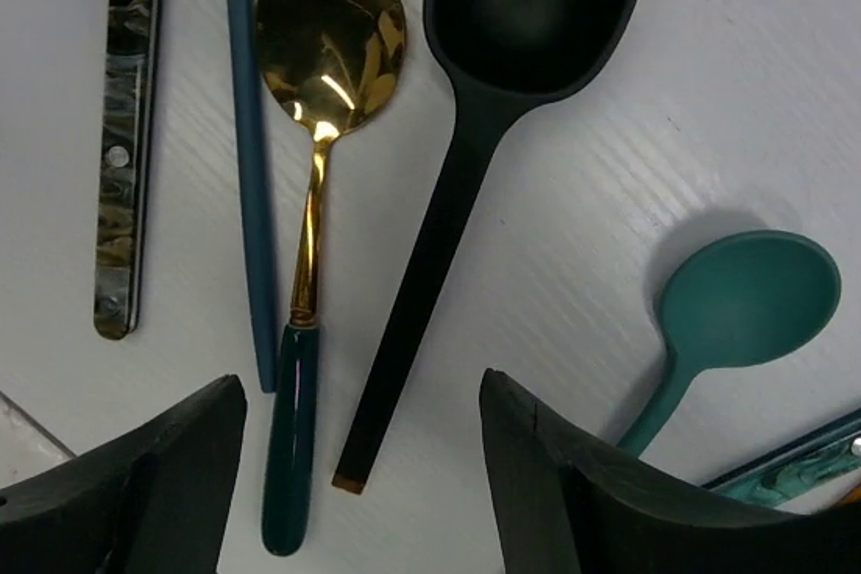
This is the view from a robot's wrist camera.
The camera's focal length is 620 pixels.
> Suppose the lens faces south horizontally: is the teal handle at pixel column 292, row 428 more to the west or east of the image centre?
east
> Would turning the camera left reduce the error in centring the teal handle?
yes
